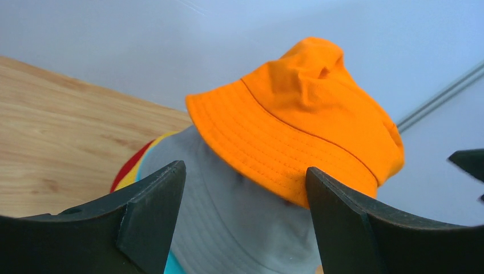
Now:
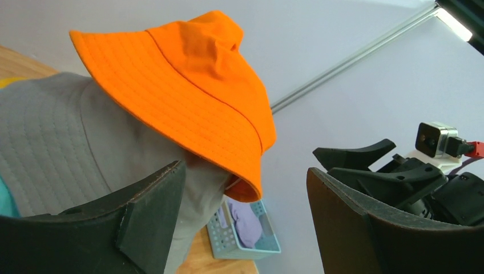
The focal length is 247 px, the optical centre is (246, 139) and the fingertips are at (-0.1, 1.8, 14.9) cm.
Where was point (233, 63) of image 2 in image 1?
[321, 91]
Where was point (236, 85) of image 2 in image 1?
[328, 114]
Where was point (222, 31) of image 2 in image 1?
[307, 60]
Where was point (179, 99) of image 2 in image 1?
[270, 141]
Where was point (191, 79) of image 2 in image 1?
[280, 116]
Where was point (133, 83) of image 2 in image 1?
[229, 132]
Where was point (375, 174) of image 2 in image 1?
out of view
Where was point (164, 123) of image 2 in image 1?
[251, 167]
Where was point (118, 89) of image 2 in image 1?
[215, 139]
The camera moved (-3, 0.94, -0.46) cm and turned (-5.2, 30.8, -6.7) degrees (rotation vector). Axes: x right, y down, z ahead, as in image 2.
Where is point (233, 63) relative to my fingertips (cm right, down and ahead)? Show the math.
Match in image 1: (321, 91)
Lens distortion: small
With the camera's turn undone = (321, 91) rotated by (5.2, -30.8, 6.7) degrees = (192, 69)
Parallax in x = 192 - 233 = -41 px
Pixels from centre = 192 - 246 = -54 px
Depth = (focal length × move right - pixels from centre × move ahead) / parallax = (247 × (-3) - (-54) × (-0.46)) / (-41) = (-741 - 24.84) / (-41) = -765.84 / (-41) = 18.7 cm
Right of the camera = (x - centre x) × depth / focal length = (233 - 246) × 18.7 / 247 = -1.0 cm
Down from the camera = (y - centre y) × depth / focal length = (63 - 139) × 18.7 / 247 = -5.8 cm
Offset = (right, down, depth) - fingertips = (-1.0, -5.8, 18.7) - (-0.1, 1.8, 14.9) = (-0.9, -7.6, 3.8) cm
Between the fingers? no
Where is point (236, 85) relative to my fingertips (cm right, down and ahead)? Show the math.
Match in image 1: (328, 114)
Lens distortion: small
With the camera's turn undone = (328, 114) rotated by (5.2, -30.8, 6.7) degrees = (196, 94)
Parallax in x = 196 - 236 = -40 px
Pixels from centre = 196 - 246 = -50 px
Depth = (focal length × move right - pixels from centre × move ahead) / parallax = (247 × (-3) - (-50) × (-0.46)) / (-40) = (-741 - 23) / (-40) = -764 / (-40) = 19.1 cm
Right of the camera = (x - centre x) × depth / focal length = (236 - 246) × 19.1 / 247 = -0.8 cm
Down from the camera = (y - centre y) × depth / focal length = (85 - 139) × 19.1 / 247 = -4.2 cm
Offset = (right, down, depth) - fingertips = (-0.8, -4.2, 19.1) - (-0.1, 1.8, 14.9) = (-0.7, -6.0, 4.2) cm
Between the fingers? no
